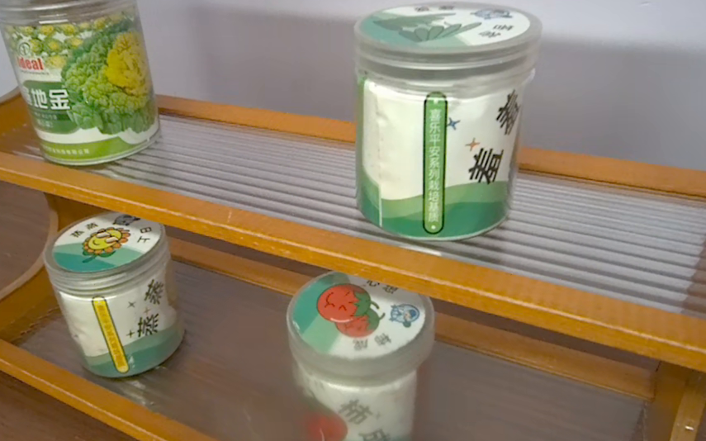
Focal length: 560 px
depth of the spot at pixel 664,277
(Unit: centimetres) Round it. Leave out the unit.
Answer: 25
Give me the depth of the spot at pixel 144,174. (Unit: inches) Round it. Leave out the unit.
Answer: 13
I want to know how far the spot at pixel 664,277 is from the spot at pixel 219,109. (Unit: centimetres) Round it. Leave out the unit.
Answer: 30
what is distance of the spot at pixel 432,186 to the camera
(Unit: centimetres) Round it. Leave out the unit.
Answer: 26
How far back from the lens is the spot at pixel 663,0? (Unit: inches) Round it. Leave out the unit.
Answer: 17
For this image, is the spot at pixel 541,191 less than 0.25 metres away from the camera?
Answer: No
